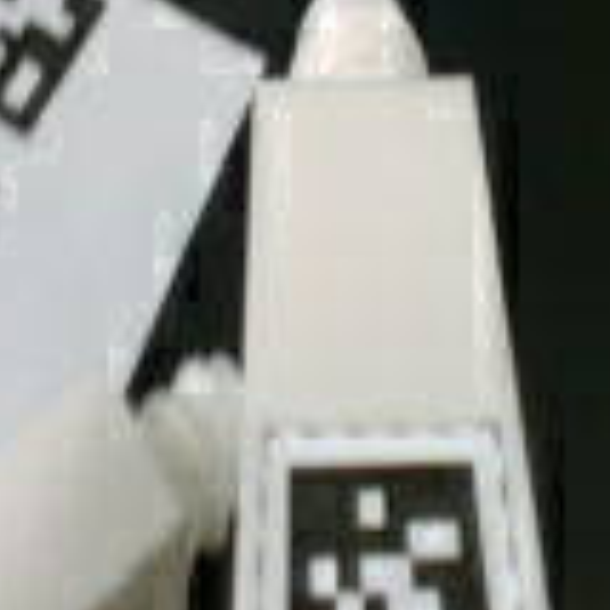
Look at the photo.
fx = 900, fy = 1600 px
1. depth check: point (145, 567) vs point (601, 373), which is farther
point (601, 373)
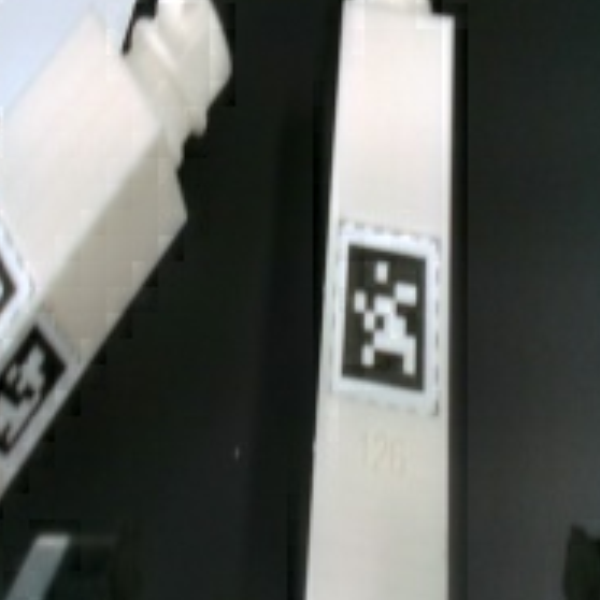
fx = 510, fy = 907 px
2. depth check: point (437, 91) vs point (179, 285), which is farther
point (179, 285)
